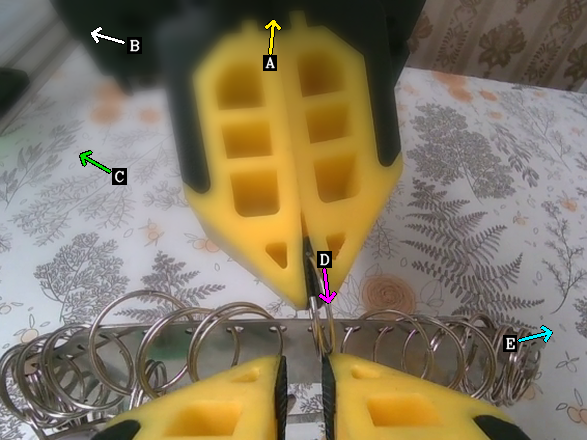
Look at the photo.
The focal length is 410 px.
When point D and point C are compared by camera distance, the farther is point C.
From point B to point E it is 315 mm.
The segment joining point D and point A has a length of 65 mm.
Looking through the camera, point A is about 92 mm away.
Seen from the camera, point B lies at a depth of 106 mm.
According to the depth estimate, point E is 277 mm from the camera.
